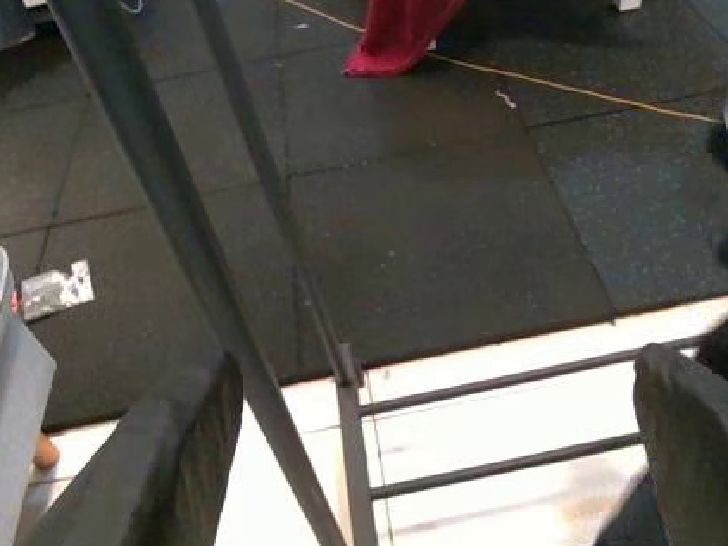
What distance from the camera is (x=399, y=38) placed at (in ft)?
4.664

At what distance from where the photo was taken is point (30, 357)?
828 millimetres

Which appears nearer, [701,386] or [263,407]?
[701,386]

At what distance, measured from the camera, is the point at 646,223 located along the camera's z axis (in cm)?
107.8

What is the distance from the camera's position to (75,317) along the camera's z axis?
113.6cm

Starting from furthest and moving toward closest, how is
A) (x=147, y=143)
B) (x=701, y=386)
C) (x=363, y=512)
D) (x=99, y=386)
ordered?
(x=99, y=386), (x=363, y=512), (x=147, y=143), (x=701, y=386)

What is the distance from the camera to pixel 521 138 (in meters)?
1.262

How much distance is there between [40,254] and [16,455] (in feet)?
1.866

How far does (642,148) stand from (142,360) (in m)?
0.887

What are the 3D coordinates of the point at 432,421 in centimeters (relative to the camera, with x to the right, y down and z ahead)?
(8.9, 19.4, 91.1)

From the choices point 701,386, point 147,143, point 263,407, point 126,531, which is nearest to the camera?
point 126,531

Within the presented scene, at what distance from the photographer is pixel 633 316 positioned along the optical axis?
3.182 ft

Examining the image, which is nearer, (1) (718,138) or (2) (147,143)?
(2) (147,143)

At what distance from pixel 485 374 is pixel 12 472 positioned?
1.897 feet

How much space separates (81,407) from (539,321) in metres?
0.664

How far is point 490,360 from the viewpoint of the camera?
0.962 meters

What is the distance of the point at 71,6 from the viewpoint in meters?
0.209

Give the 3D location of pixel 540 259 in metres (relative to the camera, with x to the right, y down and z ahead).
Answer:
(0.269, -0.020, 1.064)

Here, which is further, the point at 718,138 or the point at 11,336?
the point at 11,336

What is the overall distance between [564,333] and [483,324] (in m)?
0.113

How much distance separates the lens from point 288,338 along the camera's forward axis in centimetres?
104.1

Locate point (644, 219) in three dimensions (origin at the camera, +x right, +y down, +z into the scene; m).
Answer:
(0.435, -0.082, 1.082)
